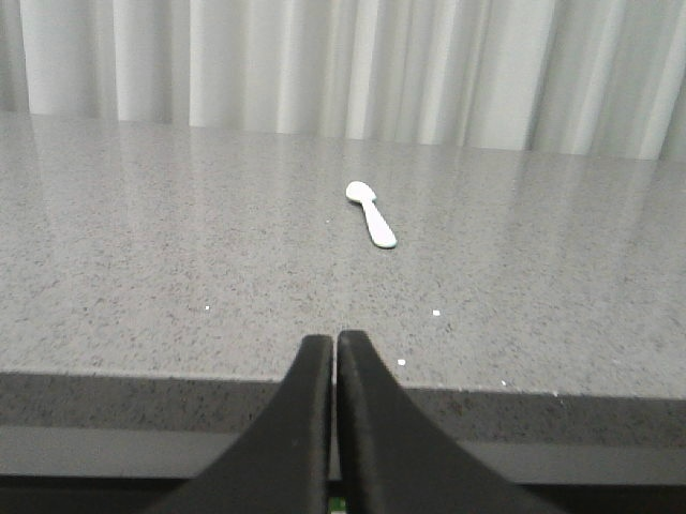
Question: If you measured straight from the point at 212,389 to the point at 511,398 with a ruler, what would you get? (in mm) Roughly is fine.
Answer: 169

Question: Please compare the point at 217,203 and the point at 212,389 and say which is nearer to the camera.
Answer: point at 212,389

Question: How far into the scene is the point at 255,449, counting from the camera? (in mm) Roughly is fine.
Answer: 73

